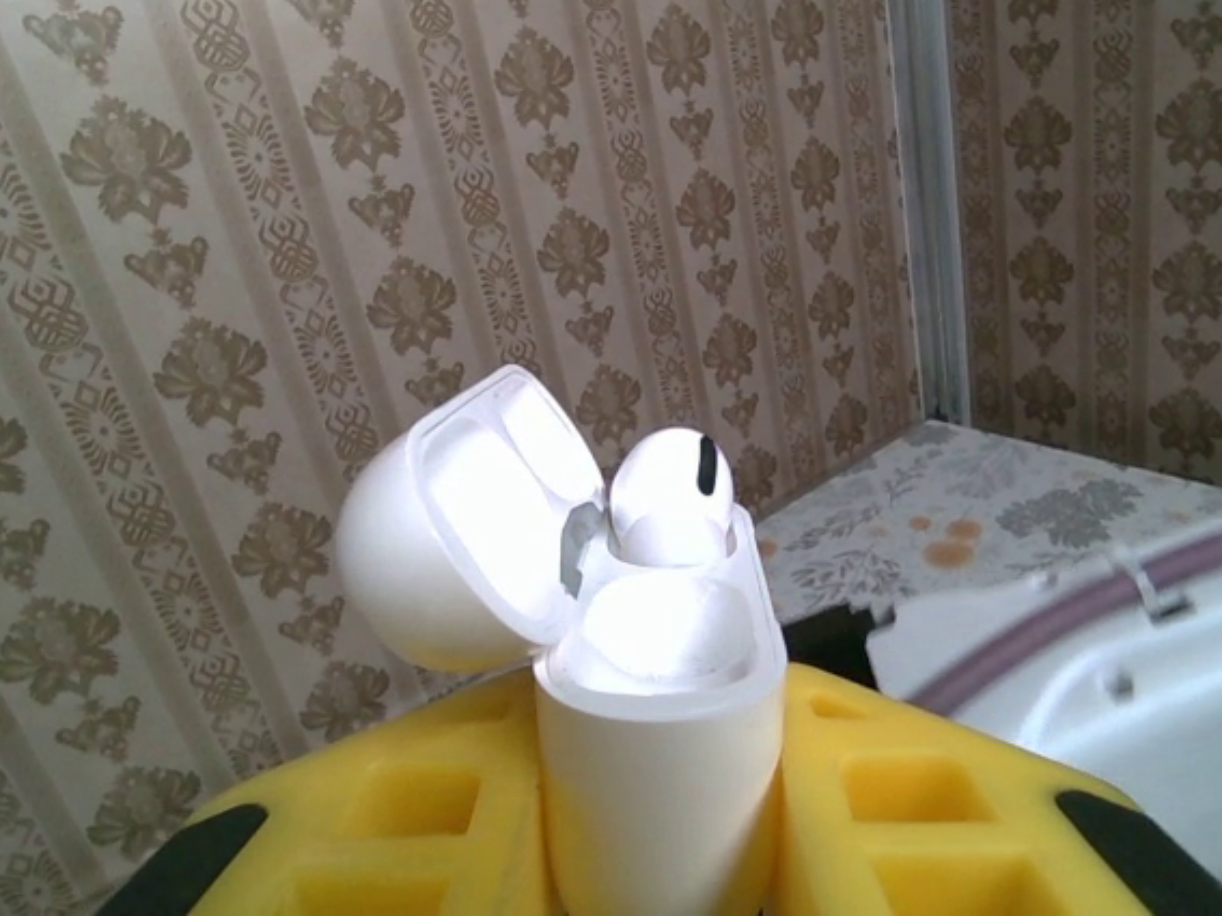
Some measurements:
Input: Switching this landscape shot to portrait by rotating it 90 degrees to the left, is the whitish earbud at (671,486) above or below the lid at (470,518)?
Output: above
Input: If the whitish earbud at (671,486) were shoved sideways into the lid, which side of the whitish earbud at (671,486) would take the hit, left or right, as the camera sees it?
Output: left
